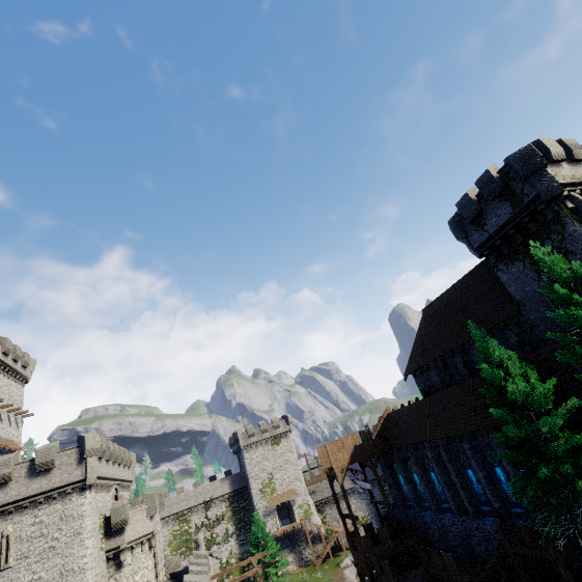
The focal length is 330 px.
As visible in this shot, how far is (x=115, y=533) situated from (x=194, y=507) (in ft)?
102

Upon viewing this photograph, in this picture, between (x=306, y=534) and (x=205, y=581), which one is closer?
(x=205, y=581)

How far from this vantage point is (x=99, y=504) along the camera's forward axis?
31.5 meters

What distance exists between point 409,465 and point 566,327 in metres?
20.7

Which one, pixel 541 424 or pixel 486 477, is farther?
pixel 486 477

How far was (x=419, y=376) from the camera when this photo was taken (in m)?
34.1

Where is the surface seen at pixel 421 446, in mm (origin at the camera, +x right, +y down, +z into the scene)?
(12108, 14347, 31008)

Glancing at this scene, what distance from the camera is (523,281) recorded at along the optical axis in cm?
2239

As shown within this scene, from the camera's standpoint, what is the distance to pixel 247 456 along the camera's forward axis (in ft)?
205

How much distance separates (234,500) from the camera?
61230 millimetres

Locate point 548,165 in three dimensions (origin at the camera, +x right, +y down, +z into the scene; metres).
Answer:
(16.19, -7.89, 20.41)

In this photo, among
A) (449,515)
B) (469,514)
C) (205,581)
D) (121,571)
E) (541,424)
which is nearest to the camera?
(541,424)

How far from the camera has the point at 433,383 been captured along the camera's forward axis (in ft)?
106

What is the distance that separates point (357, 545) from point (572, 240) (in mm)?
30325

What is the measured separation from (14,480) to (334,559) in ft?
158

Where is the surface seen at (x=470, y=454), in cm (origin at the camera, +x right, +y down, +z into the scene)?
(1344, 1222, 2506)

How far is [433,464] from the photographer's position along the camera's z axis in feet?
96.0

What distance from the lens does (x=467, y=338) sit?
88.9 feet

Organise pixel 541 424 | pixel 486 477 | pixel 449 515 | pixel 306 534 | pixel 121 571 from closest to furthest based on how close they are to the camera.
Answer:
1. pixel 541 424
2. pixel 486 477
3. pixel 449 515
4. pixel 121 571
5. pixel 306 534

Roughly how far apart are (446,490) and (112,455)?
111 ft

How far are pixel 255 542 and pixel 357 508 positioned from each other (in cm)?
2717

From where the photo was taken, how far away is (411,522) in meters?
33.6

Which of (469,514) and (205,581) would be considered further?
(469,514)
